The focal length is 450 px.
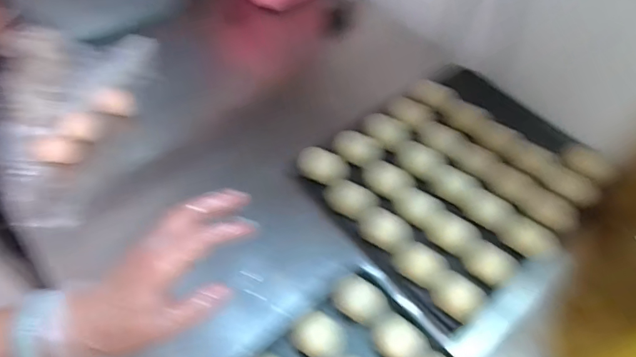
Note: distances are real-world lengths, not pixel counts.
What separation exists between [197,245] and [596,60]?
31.56 inches

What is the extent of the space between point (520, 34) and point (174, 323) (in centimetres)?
80.6

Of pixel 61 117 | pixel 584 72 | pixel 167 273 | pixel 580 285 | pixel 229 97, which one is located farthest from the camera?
pixel 229 97

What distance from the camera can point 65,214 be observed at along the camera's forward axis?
639 mm

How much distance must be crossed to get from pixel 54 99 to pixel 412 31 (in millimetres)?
689

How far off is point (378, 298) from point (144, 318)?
0.328 m

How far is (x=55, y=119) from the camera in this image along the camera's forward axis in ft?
2.342

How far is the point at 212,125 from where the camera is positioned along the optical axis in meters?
1.090

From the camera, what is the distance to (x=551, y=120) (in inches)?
35.00

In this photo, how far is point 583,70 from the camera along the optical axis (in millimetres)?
832

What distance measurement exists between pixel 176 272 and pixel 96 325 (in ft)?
0.209

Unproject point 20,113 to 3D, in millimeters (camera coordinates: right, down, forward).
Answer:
(-460, -101, 702)

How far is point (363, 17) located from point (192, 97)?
1.402ft

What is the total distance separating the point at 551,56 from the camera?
33.40 inches

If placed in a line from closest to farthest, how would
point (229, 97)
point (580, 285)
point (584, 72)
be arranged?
point (580, 285)
point (584, 72)
point (229, 97)

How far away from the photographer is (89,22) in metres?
0.891

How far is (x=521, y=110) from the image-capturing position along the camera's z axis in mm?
916

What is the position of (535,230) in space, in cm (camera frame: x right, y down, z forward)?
(31.6, 7.6, 66.0)

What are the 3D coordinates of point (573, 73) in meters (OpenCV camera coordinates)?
(0.474, -0.195, 0.843)

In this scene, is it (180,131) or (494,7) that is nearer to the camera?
(494,7)

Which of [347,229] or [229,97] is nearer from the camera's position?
[347,229]

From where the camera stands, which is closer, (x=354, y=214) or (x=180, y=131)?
(x=354, y=214)

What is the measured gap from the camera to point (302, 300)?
589 millimetres
